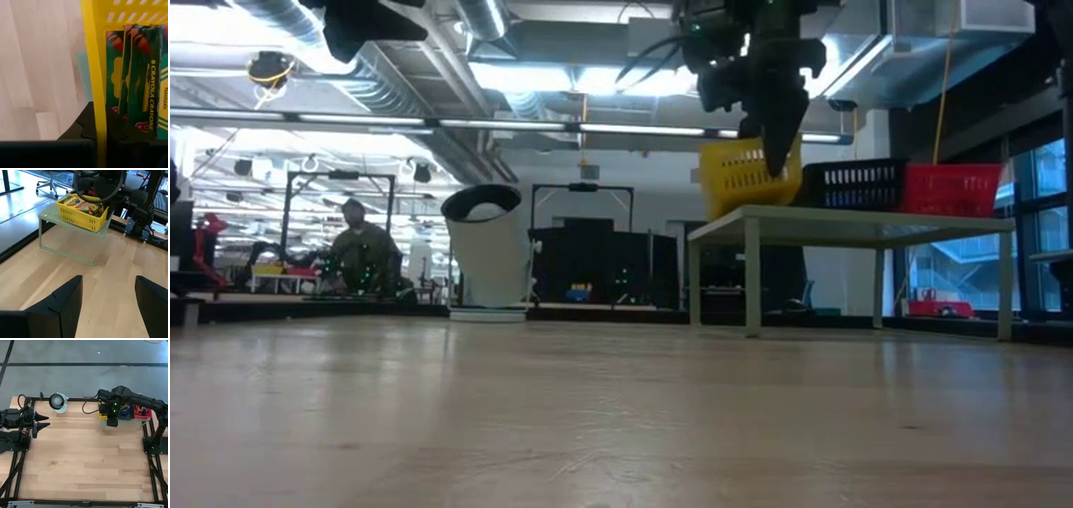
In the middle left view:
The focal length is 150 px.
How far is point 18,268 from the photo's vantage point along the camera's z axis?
515mm

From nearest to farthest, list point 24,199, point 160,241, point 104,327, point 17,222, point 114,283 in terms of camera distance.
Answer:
point 104,327 → point 114,283 → point 160,241 → point 17,222 → point 24,199

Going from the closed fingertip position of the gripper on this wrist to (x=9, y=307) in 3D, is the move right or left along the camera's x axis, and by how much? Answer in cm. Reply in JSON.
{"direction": "left", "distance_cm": 21.3}

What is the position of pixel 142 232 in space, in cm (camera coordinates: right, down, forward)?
(32.3, -11.8, 82.0)

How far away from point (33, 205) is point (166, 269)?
2.42 metres

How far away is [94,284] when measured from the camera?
0.52 metres

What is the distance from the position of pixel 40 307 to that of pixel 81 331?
1.235 feet

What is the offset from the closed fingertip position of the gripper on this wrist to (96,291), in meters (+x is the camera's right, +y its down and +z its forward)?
(0.025, 0.105, 0.394)

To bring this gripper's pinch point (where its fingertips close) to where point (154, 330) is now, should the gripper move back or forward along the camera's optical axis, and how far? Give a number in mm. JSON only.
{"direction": "back", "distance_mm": 33}

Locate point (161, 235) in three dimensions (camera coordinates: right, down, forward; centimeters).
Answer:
(45.3, -10.8, 85.8)

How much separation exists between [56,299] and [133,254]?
2.234 ft

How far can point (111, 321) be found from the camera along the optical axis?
43.0 centimetres

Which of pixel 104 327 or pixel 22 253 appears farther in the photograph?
pixel 22 253

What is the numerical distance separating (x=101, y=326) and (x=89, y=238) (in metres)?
0.42

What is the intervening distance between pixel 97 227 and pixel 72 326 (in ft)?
1.36

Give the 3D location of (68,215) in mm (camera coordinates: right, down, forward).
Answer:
(-48, -120, 483)

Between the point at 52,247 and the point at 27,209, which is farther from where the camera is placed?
the point at 27,209

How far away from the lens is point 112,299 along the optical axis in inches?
19.22

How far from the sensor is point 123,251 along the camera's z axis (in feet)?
2.32

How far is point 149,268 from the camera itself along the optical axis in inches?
25.46

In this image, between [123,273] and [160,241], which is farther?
[160,241]

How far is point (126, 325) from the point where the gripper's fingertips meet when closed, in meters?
0.38

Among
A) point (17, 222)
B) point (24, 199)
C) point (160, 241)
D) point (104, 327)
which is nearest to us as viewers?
point (104, 327)

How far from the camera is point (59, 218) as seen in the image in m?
0.52

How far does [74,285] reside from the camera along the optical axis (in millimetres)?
87

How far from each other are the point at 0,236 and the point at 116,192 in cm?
180.3

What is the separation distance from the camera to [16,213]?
7.542 feet
